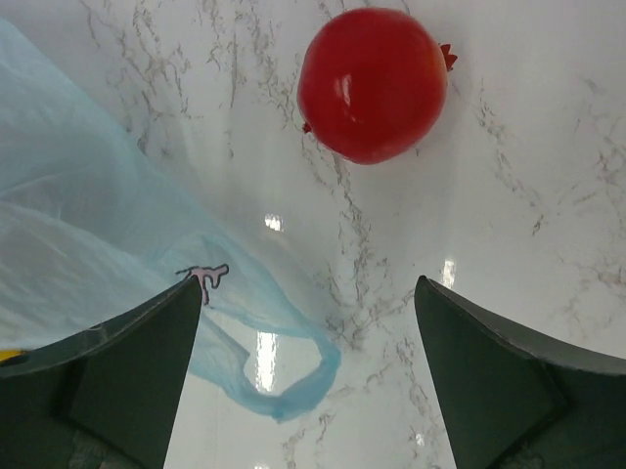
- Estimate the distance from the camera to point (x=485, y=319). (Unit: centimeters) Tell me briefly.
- Approximately 10.1 cm.
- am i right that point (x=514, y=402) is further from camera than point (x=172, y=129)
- No
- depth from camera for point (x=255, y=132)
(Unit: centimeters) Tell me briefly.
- Around 26.5 cm.
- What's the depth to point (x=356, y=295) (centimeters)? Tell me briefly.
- Roughly 26.1 cm.
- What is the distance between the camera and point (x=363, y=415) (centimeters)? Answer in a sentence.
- Its depth is about 26.9 cm.
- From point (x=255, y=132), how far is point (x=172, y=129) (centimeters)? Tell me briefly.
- About 6.5 cm apart.
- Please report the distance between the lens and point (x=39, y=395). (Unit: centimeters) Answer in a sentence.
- The depth is 6.2 cm.
